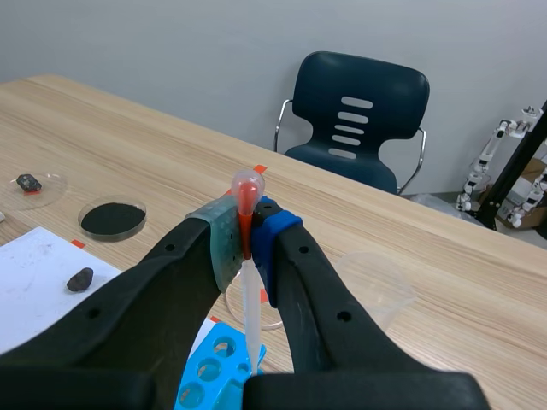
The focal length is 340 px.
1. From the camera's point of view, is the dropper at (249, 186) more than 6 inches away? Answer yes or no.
No
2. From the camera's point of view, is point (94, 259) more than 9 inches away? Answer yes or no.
Yes
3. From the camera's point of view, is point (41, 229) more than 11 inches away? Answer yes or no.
Yes
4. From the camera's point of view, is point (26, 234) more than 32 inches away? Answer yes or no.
No
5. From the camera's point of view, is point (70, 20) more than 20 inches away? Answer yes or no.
Yes
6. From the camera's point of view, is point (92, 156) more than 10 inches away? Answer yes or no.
Yes
